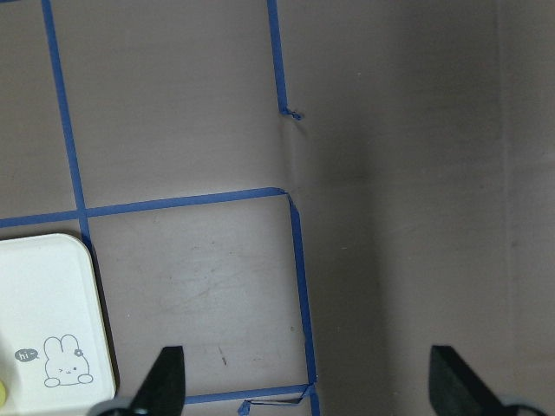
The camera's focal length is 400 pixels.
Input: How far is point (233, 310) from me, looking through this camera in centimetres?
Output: Approx. 47.0 cm
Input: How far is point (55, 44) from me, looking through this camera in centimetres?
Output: Approx. 43.3 cm
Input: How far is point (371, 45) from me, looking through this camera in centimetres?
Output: Approx. 43.2 cm
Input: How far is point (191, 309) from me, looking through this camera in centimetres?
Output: Approx. 47.0 cm
